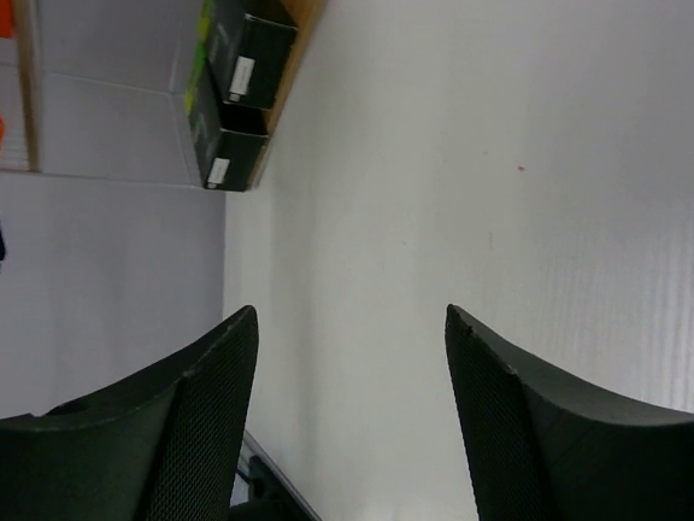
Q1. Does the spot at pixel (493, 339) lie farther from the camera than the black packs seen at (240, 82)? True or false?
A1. False.

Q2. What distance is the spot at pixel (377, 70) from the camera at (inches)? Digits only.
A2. 15

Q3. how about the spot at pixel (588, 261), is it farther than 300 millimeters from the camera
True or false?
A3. False.

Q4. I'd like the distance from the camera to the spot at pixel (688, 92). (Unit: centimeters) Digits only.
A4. 19

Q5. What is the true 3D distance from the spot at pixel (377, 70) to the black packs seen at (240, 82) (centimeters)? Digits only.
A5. 18

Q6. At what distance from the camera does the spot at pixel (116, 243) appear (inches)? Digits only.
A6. 28

